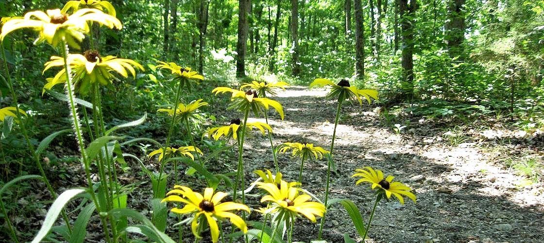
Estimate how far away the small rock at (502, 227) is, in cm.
104.1
